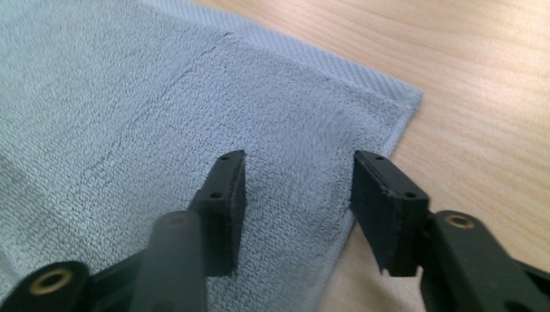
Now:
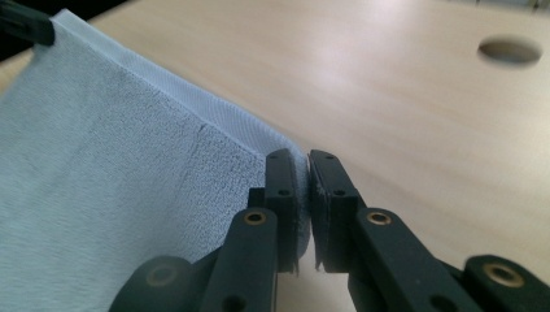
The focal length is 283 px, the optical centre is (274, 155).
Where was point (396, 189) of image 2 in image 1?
[395, 69]
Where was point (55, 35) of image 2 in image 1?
out of view
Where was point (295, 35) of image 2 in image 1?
out of view
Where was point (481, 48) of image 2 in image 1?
out of view
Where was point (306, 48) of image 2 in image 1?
out of view
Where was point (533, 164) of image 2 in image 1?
out of view
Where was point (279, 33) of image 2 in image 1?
out of view
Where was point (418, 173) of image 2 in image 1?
[423, 51]
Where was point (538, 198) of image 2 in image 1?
out of view
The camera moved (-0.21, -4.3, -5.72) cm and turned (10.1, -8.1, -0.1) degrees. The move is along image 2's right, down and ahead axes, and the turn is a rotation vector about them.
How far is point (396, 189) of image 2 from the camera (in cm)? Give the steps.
In image 1: (395, 69)
Lens distortion: small
Without the rotation = (395, 69) rotated by (-10.1, 8.1, 0.1) degrees = (440, 117)
Disparity in y = 117 - 189 = -72 px
Pixels from centre = 117 - 155 = -38 px
Depth = (focal length * move down - pixels from centre * move ahead) / disparity = (283 * (-4.3) - (-38) * (-5.72)) / (-72) = (-1216.9 - 217.36) / (-72) = -1434.26 / (-72) = 19.9 cm
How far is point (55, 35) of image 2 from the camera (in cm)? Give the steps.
In image 1: out of view, so can't triangulate
Depth ≈ 27.4 cm
